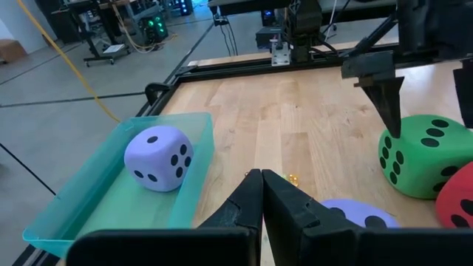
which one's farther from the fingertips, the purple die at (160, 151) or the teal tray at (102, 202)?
The teal tray
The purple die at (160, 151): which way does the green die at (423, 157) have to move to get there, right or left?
Left
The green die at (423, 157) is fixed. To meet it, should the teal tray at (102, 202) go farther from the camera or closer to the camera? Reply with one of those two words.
Closer
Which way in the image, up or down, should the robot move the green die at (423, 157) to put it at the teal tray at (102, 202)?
Down
